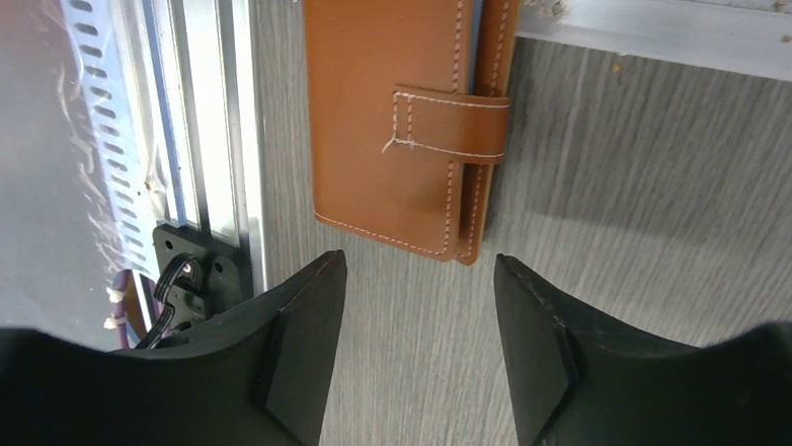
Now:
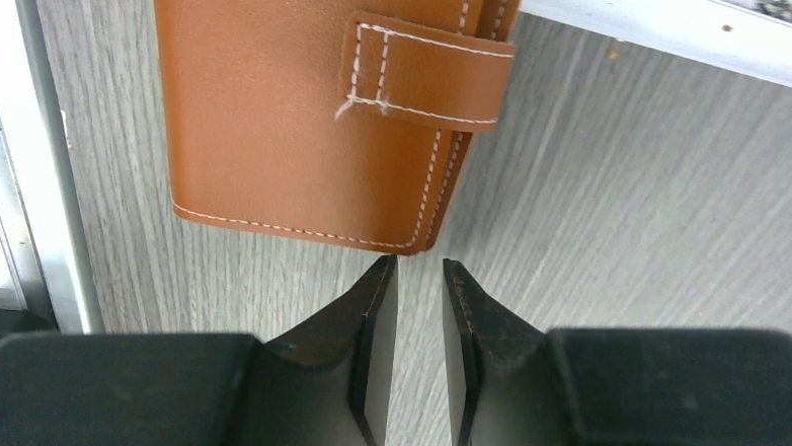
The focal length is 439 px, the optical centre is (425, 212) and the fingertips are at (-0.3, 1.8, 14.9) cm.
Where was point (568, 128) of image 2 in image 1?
[586, 137]
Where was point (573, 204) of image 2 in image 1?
[606, 214]
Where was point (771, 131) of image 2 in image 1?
out of view
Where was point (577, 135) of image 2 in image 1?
[597, 144]
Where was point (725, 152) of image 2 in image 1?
[785, 166]
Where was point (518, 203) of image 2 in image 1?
[549, 207]
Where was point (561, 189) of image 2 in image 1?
[590, 197]
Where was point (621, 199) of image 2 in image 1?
[658, 214]
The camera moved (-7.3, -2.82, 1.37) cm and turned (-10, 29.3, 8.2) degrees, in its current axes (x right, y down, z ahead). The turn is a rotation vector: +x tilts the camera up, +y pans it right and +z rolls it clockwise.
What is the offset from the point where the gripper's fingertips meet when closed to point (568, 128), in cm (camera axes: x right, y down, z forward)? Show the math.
Match in image 1: (586, 137)
Lens distortion: small
Without the rotation = (586, 137) rotated by (10, -29.3, -8.2) degrees = (338, 52)
Disparity in x = 338 - 568 = -230 px
Pixels from centre = 338 - 425 = -87 px
Depth = (focal length · move right - pixels from centre · move ahead) / disparity = (439 · (-7.3) - (-87) · 1.37) / (-230) = (-3204.7 - (-119.19)) / (-230) = -3085.51 / (-230) = 13.4 cm
Right of the camera = (x - centre x) · depth / focal length = (568 - 425) · 13.4 / 439 = 4.4 cm
Down from the camera = (y - centre y) · depth / focal length = (128 - 212) · 13.4 / 439 = -2.6 cm
Offset = (right, down, depth) - fingertips = (4.4, -2.6, 13.4) - (-0.3, 1.8, 14.9) = (4.7, -4.4, -1.5) cm
Between the fingers? no
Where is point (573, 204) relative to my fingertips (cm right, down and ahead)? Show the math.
Match in image 1: (606, 214)
Lens distortion: small
Without the rotation = (606, 214) rotated by (10, -29.3, -8.2) degrees = (366, 129)
Disparity in x = 366 - 573 = -207 px
Pixels from centre = 366 - 425 = -59 px
Depth = (focal length · move right - pixels from centre · move ahead) / disparity = (439 · (-7.3) - (-59) · 1.37) / (-207) = (-3204.7 - (-80.83)) / (-207) = -3123.87 / (-207) = 15.1 cm
Right of the camera = (x - centre x) · depth / focal length = (573 - 425) · 15.1 / 439 = 5.1 cm
Down from the camera = (y - centre y) · depth / focal length = (204 - 212) · 15.1 / 439 = -0.3 cm
Offset = (right, down, depth) - fingertips = (5.1, -0.3, 15.1) - (-0.3, 1.8, 14.9) = (5.4, -2.1, 0.2) cm
Between the fingers? no
